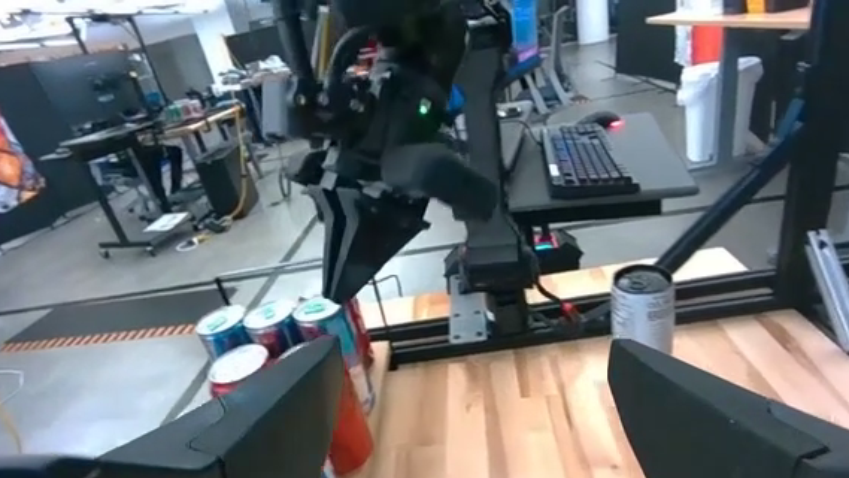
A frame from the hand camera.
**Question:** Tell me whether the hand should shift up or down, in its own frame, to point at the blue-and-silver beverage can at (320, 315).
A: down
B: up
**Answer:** A

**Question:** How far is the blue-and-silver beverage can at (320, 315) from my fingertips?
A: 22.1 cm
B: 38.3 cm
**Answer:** B

